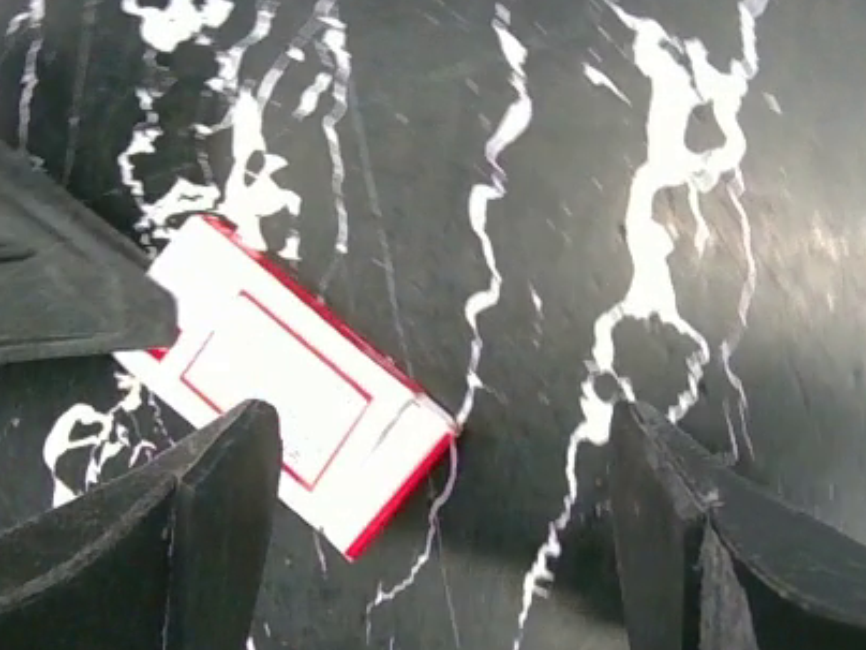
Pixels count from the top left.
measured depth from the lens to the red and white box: 20 cm
